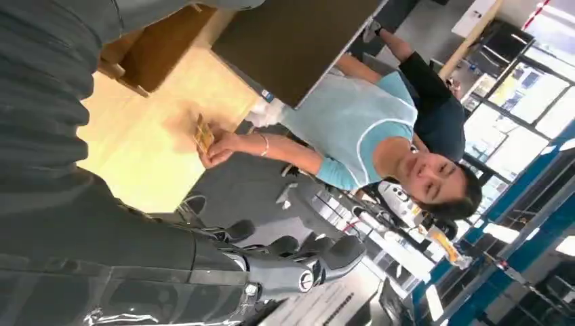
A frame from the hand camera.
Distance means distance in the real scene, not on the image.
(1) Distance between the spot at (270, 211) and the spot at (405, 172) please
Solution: 3.15 meters.
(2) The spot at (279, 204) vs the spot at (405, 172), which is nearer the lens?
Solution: The spot at (405, 172).
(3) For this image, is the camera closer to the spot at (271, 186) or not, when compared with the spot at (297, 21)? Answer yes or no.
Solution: No.
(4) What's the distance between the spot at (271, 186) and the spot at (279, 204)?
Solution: 0.76 meters.
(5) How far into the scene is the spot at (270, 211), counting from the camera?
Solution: 3.84 meters.
